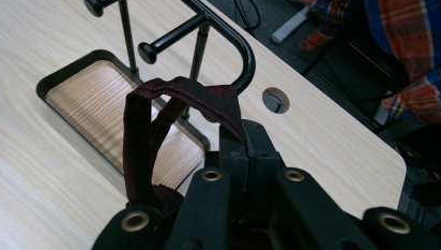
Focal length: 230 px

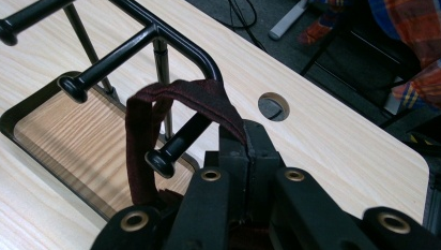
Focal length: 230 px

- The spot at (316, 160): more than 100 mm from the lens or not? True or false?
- true
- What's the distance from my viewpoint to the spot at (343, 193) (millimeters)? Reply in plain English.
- 307 mm or so.
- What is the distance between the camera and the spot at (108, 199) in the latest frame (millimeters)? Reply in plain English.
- Maybe 239 mm.
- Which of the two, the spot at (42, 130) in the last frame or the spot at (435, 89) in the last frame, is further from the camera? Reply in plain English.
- The spot at (435, 89) in the last frame is more distant.
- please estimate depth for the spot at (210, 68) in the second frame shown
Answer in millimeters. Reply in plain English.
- The camera is 87 mm from the spot at (210, 68) in the second frame shown.
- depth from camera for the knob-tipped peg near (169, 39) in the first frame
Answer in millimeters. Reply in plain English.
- The knob-tipped peg near (169, 39) in the first frame sits about 133 mm away.
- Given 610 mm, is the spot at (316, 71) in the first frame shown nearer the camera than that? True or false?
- false
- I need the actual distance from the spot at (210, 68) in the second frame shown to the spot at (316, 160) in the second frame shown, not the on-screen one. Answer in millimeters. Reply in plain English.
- Approximately 278 mm.
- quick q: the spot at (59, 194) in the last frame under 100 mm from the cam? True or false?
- false
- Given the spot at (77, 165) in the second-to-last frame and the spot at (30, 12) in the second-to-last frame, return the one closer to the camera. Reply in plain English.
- The spot at (77, 165) in the second-to-last frame, by the look of it.
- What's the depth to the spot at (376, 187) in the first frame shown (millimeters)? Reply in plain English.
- Somewhere near 365 mm.
